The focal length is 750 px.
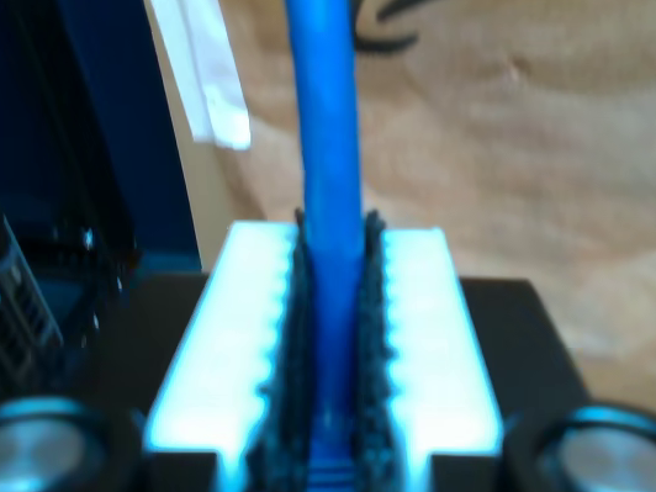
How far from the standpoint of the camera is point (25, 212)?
67.1 cm

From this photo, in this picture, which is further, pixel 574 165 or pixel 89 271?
pixel 89 271

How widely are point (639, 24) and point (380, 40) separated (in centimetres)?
15.1

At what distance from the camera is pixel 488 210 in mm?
524

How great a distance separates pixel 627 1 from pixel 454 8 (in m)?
0.096

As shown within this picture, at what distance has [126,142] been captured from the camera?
0.636 metres

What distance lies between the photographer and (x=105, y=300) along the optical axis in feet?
2.246

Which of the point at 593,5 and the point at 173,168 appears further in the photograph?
the point at 173,168

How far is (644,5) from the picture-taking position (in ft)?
1.344

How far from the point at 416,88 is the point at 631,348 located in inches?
10.33

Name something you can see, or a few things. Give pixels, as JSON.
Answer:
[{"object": "cable", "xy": [323, 101]}]

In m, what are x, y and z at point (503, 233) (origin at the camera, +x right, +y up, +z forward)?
(0.126, 0.009, 0.534)

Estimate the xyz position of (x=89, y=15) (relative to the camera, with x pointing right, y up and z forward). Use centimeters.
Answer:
(-17.5, 17.0, 56.3)

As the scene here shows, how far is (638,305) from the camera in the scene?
0.538m

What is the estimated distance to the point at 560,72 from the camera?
0.447m

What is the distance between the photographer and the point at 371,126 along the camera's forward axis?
1.681 ft

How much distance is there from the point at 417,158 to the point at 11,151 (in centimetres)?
33.4
